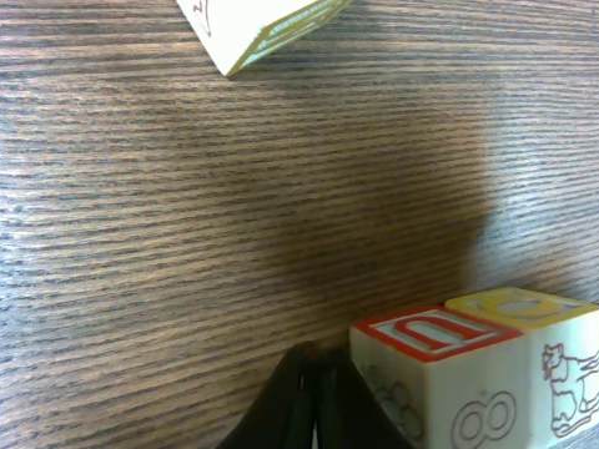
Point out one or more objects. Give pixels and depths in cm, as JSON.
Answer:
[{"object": "green-edged cube", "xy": [255, 25], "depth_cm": 6.4}]

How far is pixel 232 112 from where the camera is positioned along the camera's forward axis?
0.296 feet

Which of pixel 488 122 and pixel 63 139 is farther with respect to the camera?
pixel 488 122

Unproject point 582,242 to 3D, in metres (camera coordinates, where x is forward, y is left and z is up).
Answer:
(0.142, -0.103, -0.007)

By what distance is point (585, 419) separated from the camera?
9.6 cm

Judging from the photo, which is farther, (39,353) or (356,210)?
(356,210)

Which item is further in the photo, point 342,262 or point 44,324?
point 342,262

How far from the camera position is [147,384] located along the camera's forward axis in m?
0.086

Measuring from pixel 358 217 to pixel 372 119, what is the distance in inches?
1.02

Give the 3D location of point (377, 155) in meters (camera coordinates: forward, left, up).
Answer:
(0.105, -0.021, 0.018)

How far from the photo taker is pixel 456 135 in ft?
0.379

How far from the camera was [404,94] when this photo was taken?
10.8 centimetres

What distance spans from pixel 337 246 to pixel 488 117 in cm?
6.4

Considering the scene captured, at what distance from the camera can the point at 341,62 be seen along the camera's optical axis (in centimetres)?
10.0

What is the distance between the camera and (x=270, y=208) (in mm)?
95

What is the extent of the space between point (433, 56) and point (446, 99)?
1.2cm

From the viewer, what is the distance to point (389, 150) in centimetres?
10.7

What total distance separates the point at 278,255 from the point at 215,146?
0.029 m
